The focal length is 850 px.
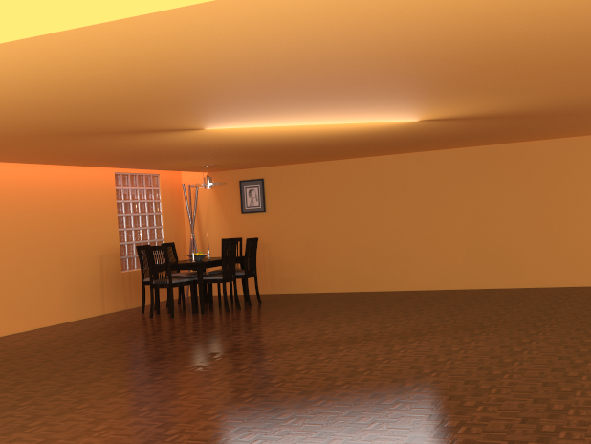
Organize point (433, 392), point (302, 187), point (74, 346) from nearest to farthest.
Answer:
point (433, 392) < point (74, 346) < point (302, 187)

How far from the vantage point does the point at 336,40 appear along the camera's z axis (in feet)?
11.7

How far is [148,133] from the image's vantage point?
643 cm

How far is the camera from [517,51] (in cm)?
417

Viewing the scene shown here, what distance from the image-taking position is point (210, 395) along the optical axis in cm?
486

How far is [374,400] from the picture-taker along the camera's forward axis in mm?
4524

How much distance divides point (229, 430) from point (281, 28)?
75.2 inches

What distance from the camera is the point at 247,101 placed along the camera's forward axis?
5152 mm

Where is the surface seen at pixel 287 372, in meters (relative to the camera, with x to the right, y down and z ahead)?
(-0.05, 0.98, 5.48)

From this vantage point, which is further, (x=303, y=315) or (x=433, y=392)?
(x=303, y=315)

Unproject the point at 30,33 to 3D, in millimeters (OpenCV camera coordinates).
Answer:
(-968, -690, 3060)

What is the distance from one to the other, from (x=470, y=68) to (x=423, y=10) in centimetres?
148

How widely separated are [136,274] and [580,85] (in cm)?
658

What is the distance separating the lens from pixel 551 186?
398 inches

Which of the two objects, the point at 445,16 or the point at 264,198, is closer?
the point at 445,16

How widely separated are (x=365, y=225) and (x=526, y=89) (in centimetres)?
549

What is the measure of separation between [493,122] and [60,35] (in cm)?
524

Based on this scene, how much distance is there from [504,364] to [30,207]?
18.1 feet

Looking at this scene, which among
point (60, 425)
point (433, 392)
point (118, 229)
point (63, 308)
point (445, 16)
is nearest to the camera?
point (445, 16)

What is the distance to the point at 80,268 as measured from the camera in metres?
9.63

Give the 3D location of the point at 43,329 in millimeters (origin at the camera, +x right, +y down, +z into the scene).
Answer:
(-2659, 1135, 8746)

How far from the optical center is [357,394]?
15.4 feet

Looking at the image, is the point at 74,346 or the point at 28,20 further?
the point at 74,346
